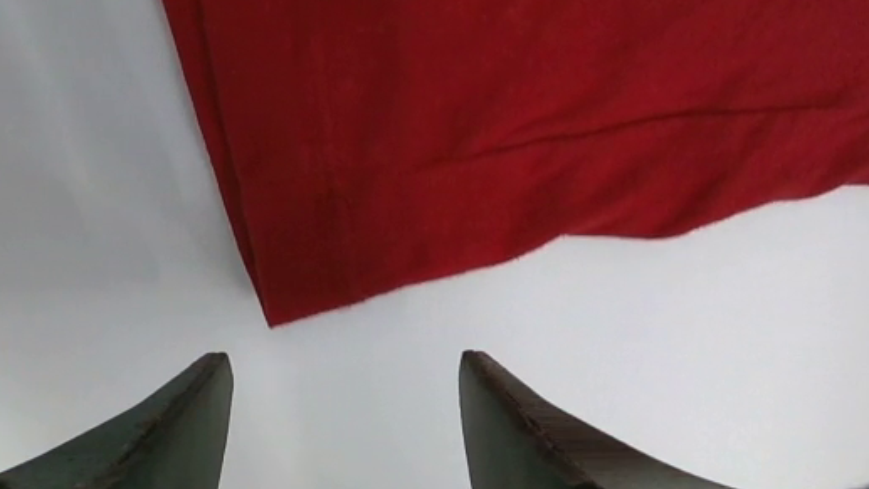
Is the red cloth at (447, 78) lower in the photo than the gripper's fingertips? no
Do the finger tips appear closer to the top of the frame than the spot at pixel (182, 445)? yes
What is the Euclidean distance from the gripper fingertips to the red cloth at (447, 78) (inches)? 2.7 in
